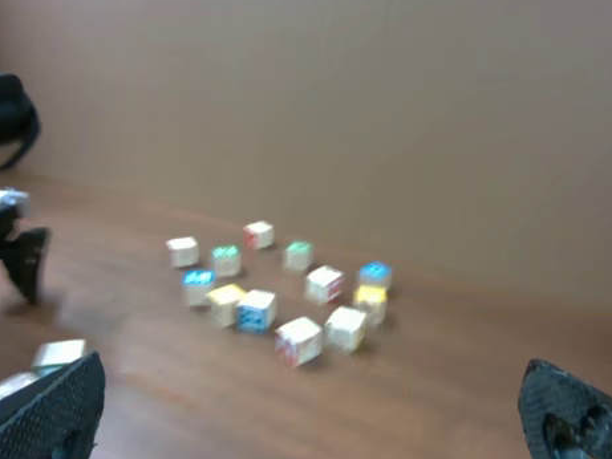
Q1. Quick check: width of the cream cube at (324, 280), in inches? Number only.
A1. 1.7

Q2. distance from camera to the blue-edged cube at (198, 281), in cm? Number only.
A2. 48.5

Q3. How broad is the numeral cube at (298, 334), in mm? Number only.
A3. 43

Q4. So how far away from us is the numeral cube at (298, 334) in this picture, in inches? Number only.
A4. 16.0

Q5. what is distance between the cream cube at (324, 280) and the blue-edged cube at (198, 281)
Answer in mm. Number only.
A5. 146

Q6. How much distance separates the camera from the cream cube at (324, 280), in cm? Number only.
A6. 51.4

